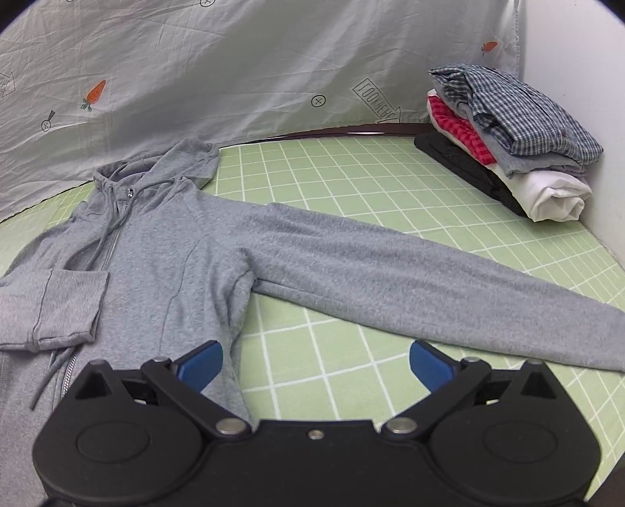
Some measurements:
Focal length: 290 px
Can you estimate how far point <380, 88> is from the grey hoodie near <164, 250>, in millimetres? They're about 478 mm apart.
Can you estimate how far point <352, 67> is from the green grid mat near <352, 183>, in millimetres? They're about 249 mm apart.
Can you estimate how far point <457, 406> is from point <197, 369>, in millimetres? They're about 91 mm apart.
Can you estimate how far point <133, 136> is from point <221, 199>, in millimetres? They're about 312 mm apart.
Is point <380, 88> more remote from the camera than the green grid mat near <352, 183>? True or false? true
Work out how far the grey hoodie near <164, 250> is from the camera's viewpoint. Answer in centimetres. Maybe 27.1 cm.
